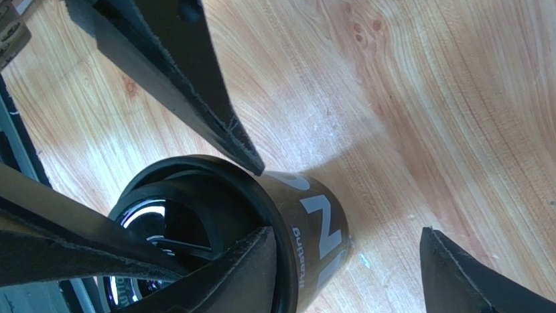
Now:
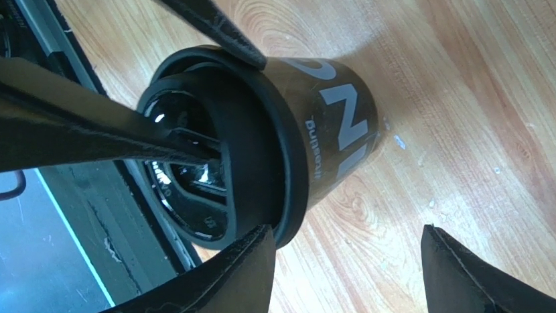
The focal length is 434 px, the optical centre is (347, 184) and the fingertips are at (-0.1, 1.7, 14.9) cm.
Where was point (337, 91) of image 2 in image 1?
[314, 201]
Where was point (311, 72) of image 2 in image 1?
[288, 182]
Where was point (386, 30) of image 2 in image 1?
[356, 153]
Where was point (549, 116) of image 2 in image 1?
[510, 248]
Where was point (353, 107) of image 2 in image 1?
[329, 217]
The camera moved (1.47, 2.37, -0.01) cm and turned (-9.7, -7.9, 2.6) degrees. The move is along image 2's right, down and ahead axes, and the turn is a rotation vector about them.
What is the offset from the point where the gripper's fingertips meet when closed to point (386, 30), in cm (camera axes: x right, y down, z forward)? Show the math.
In image 1: (356, 153)
Lens distortion: small
Corrected for the turn = (356, 153) rotated by (9.7, 7.9, -2.6) degrees = (414, 75)
Disparity in y = 75 - 30 = 45 px
Pixels from centre = 75 - 184 = -109 px
Depth = (focal length × move down - pixels from centre × move ahead) / disparity = (434 × 2.37 - (-109) × (-0.01)) / 45 = (1028.58 - 1.09) / 45 = 1027.49 / 45 = 22.8 cm
Right of the camera = (x - centre x) × depth / focal length = (386 - 347) × 22.8 / 434 = 2.0 cm
Down from the camera = (y - centre y) × depth / focal length = (30 - 184) × 22.8 / 434 = -8.1 cm
From the fingertips = (right, down, depth) - fingertips = (2.0, -8.1, 22.8) - (-0.1, 1.7, 14.9) = (2.1, -9.8, 7.9) cm
Between the fingers? no
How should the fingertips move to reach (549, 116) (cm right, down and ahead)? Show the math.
In image 1: (510, 248)
Lens distortion: small
Corrected for the turn = (510, 248) rotated by (9.7, 7.9, -2.6) degrees = (582, 166)
Disparity in y = 166 - 116 = 50 px
Pixels from centre = 166 - 184 = -18 px
Depth = (focal length × move down - pixels from centre × move ahead) / disparity = (434 × 2.37 - (-18) × (-0.01)) / 50 = (1028.58 - 0.18) / 50 = 1028.4 / 50 = 20.6 cm
Right of the camera = (x - centre x) × depth / focal length = (549 - 347) × 20.6 / 434 = 9.6 cm
Down from the camera = (y - centre y) × depth / focal length = (116 - 184) × 20.6 / 434 = -3.2 cm
From the fingertips = (right, down, depth) - fingertips = (9.6, -3.2, 20.6) - (-0.1, 1.7, 14.9) = (9.7, -4.9, 5.7) cm
Between the fingers? no
